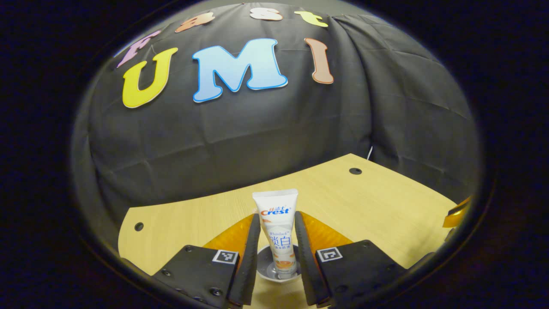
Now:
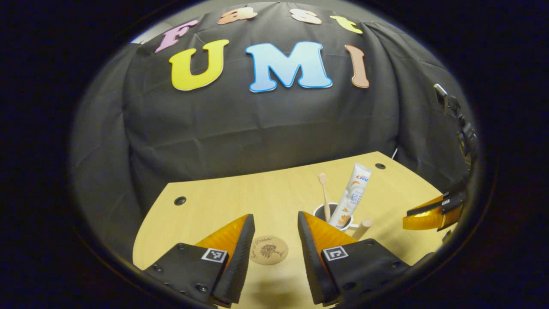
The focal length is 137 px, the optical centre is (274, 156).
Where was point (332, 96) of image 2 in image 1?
[289, 97]
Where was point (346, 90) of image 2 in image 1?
[306, 88]
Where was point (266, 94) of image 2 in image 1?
[212, 102]
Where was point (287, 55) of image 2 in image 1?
[236, 55]
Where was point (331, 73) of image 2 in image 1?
[286, 70]
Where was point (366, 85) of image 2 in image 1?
[330, 80]
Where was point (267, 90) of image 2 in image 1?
[212, 98]
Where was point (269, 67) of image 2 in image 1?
[215, 71]
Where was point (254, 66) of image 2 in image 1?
[199, 72]
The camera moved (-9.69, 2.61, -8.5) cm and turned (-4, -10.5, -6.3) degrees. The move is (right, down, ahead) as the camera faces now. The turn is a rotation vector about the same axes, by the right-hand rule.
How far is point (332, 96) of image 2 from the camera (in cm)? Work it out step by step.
Same point in image 1: (289, 97)
Lens distortion: too large to triangulate
Depth ~ 59.2 cm
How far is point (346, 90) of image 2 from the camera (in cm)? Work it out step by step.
Same point in image 1: (306, 88)
Lens distortion: too large to triangulate
Depth ~ 58.8 cm
